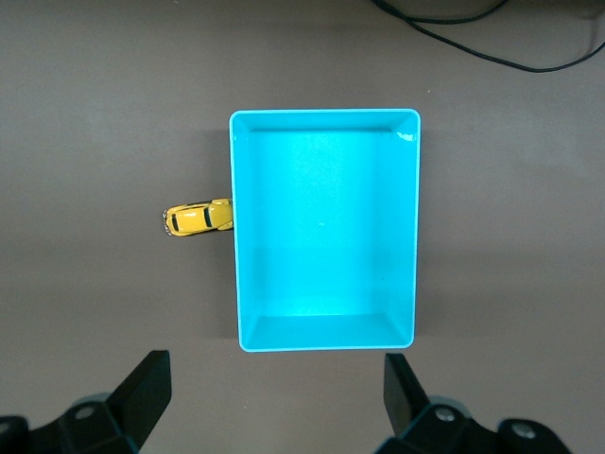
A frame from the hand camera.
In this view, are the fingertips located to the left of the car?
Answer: No
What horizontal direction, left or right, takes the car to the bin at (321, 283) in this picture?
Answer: Right
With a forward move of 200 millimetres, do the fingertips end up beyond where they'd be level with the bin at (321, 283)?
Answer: No
